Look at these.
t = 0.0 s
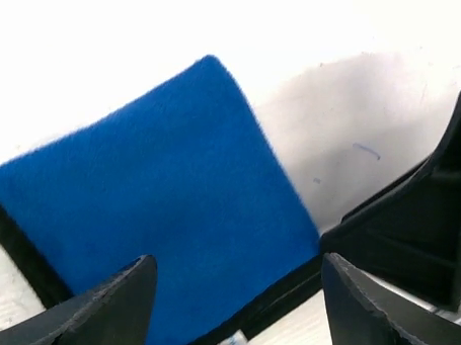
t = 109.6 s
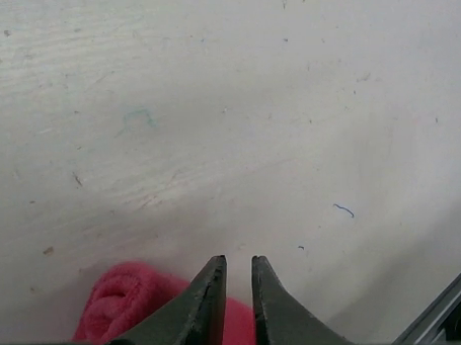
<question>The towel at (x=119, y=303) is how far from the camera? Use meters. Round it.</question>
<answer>0.15</answer>
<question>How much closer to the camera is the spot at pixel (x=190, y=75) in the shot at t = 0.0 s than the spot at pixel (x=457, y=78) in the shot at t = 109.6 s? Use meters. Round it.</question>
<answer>0.12</answer>
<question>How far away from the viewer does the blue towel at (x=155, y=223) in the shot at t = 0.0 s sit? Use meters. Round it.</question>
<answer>0.21</answer>
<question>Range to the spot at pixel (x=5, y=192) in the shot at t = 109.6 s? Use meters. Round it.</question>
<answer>0.15</answer>
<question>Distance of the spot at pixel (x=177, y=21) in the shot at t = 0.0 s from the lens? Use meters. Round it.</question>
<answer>0.23</answer>
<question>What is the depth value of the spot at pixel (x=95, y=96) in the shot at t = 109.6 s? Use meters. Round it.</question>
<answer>0.17</answer>
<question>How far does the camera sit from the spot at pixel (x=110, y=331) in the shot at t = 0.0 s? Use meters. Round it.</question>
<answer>0.10</answer>
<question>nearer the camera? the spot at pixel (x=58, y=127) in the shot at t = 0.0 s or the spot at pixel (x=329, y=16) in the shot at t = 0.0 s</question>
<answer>spot at pixel (x=58, y=127) in the shot at t = 0.0 s</answer>
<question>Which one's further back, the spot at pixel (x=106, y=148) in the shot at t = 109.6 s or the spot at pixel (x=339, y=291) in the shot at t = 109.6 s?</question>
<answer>spot at pixel (x=339, y=291) in the shot at t = 109.6 s</answer>
